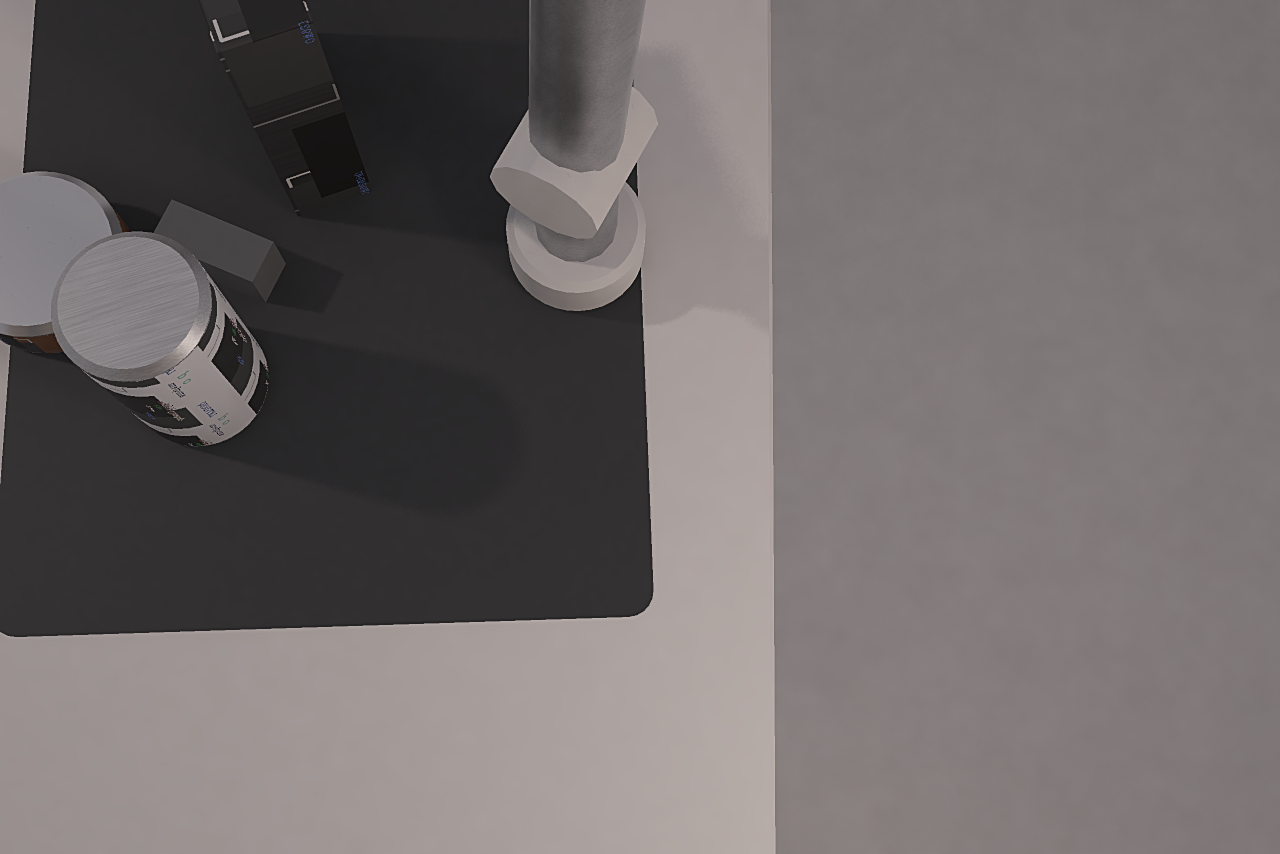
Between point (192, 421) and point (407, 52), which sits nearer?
point (192, 421)

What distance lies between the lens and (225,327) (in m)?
0.63

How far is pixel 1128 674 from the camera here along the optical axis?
54.70 inches

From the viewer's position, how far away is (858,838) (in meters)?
1.34

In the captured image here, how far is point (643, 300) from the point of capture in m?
0.74

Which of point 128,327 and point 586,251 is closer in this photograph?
point 128,327

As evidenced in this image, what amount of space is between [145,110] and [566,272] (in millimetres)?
244

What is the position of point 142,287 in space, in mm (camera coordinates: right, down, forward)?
(-207, -58, 607)

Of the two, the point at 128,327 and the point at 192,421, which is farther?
the point at 192,421

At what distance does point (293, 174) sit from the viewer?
2.303 ft

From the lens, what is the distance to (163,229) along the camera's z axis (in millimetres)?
711

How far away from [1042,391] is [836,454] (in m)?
0.22

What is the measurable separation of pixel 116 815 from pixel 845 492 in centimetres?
88.0

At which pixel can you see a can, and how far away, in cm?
[160, 338], 60.2 cm

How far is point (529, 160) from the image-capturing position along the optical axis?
0.60 metres

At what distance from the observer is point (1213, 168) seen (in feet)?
5.00

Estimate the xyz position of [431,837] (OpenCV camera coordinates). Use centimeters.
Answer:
(-9.6, 19.0, 67.4)

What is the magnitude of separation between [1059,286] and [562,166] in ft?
3.27
